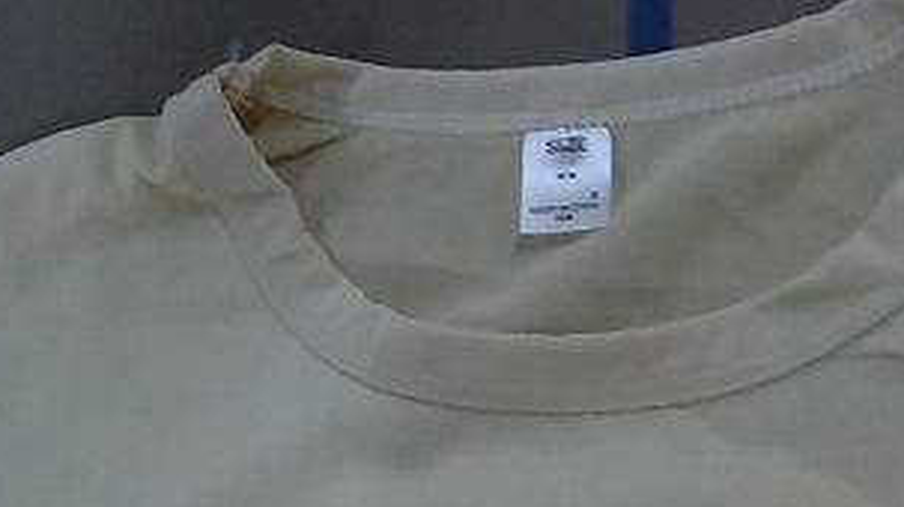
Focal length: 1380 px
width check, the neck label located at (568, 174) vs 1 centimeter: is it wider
yes
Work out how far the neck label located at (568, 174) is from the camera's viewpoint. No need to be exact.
32 centimeters
